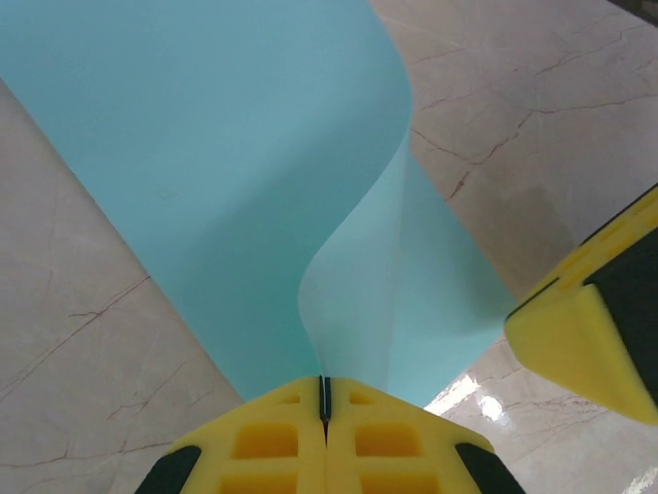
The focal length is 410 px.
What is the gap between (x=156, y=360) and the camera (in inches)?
4.66

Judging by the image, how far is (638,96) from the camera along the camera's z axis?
0.555 ft

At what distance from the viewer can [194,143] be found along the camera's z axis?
0.128 meters

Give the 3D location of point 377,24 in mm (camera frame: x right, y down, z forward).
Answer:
(20, -82, 146)

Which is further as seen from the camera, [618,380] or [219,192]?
[219,192]

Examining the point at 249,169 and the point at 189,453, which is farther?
the point at 249,169

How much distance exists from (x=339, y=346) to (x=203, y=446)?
7.2cm

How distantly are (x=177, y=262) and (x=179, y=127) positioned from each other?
0.043 m

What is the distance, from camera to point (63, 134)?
120 mm

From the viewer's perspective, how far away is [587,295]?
9.0 centimetres

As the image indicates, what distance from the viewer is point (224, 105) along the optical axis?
5.16 inches

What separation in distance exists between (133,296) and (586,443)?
16.5 centimetres

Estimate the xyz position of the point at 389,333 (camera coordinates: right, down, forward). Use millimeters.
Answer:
(22, 28, 134)

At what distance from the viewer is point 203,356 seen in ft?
0.398

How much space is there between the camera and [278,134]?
5.27 inches

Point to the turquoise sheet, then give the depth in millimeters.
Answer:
(238, 154), 130 millimeters

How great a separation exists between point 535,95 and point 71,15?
0.544 ft

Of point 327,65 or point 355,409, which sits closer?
point 355,409
